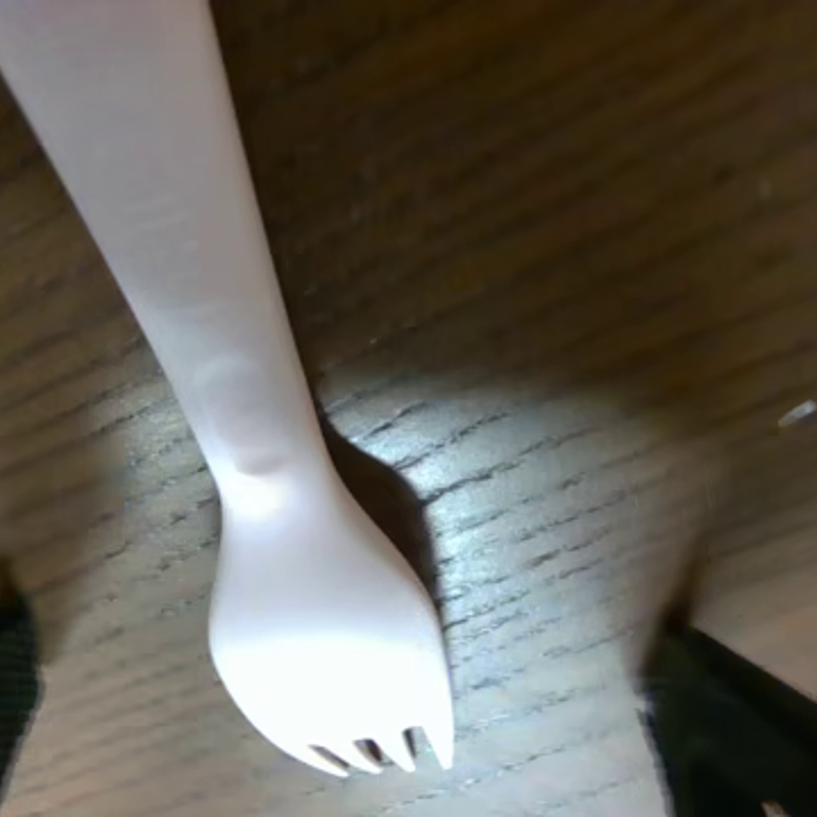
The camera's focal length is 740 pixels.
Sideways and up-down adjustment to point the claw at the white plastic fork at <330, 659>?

Left: 0 millimeters, then up: 9 millimeters.

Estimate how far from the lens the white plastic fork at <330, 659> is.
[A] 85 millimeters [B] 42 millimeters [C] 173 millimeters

A

